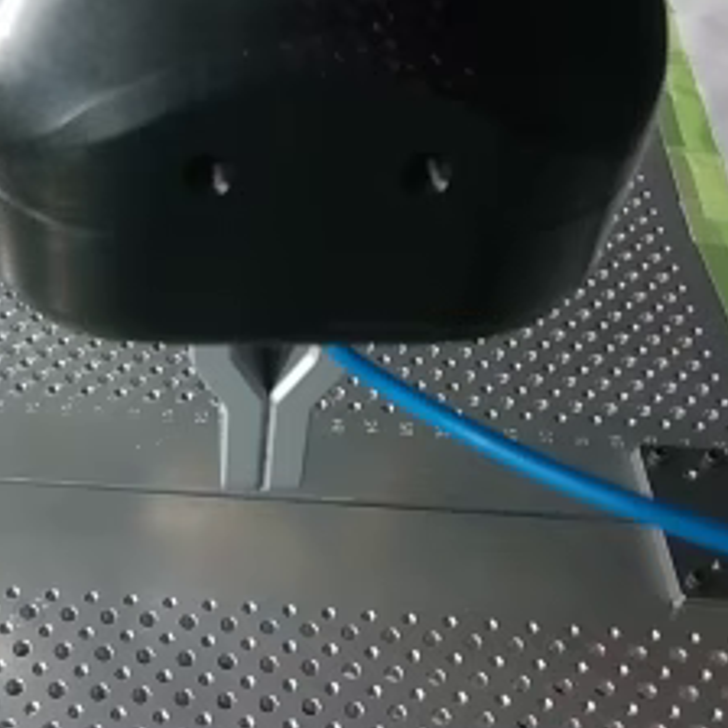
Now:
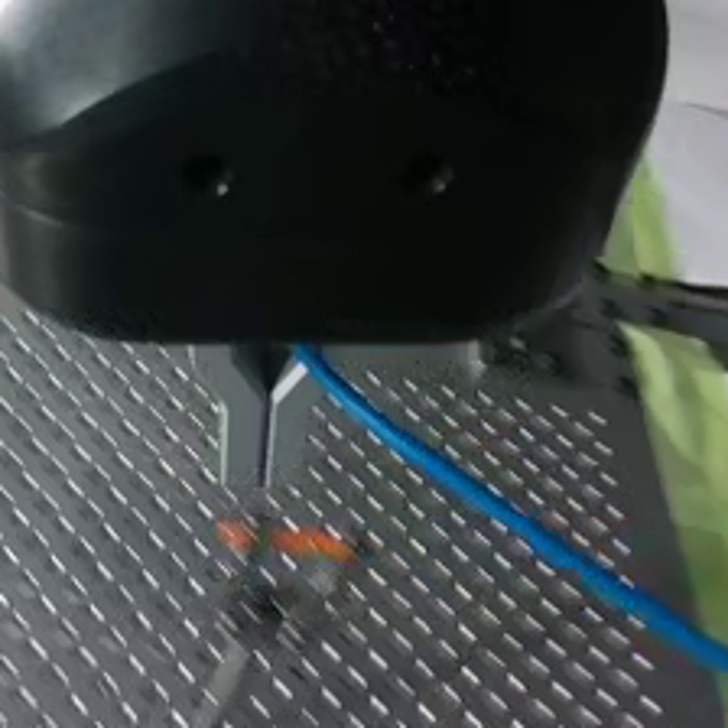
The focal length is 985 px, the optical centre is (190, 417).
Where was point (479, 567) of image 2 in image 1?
out of view
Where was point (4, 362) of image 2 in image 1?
[193, 661]
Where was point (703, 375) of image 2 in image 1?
out of view
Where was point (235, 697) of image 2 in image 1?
out of view
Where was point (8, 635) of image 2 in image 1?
out of view
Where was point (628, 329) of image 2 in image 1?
out of view
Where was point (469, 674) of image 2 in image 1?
out of view
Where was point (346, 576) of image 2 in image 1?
out of view
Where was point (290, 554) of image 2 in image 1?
out of view
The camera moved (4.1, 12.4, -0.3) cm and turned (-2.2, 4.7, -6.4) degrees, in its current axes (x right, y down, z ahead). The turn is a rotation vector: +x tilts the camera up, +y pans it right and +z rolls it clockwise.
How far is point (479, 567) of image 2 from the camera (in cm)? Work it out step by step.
In image 1: out of view, so can't triangulate
Depth by eye ≈ 45.2 cm
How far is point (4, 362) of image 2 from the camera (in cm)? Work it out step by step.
In image 1: (193, 661)
Lens distortion: small
Without the rotation = (193, 661) rotated by (2.2, -4.7, 6.4) degrees = (87, 617)
Parallax in y = 617 − 362 = 255 px
Pixels from centre = 617 − 417 = 200 px
Depth = (focal length × move down − pixels from centre × move ahead) / parallax = (985 × 12.4 − 200 × (-0.3)) / 255 = (12214 − (-60)) / 255 = 12274 / 255 = 48.1 cm
